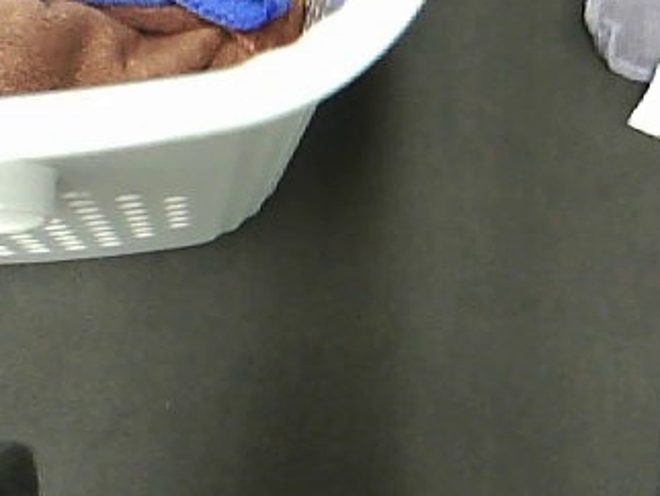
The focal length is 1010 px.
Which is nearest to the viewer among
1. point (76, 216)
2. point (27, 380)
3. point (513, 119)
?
point (76, 216)

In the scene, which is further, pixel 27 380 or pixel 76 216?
pixel 27 380

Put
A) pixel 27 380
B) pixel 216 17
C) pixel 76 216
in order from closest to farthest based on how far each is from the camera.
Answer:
pixel 76 216
pixel 216 17
pixel 27 380

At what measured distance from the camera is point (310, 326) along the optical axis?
0.341 meters

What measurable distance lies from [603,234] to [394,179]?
0.078 meters

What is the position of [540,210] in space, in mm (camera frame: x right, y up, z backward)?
(75, 13, -358)

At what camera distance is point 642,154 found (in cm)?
36.7

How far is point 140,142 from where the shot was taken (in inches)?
5.92

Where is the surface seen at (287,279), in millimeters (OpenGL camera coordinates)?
(-14, -11, -342)

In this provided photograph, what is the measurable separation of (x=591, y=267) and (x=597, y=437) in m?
0.059

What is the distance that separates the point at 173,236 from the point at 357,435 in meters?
0.092

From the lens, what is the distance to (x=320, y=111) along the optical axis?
1.156 ft

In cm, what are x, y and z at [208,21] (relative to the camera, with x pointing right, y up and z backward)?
(-3.6, 6.8, -30.2)

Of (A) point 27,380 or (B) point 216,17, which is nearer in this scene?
(B) point 216,17

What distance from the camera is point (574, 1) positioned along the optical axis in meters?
0.373

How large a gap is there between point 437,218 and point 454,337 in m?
0.042

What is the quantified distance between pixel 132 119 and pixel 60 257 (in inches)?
7.09

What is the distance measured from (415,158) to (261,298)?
73 mm

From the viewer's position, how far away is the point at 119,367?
13.02 inches

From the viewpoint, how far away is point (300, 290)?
1.123 feet

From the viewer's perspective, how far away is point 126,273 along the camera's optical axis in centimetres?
33.6

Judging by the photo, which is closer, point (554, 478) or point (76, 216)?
point (76, 216)

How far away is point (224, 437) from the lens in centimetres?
33.1
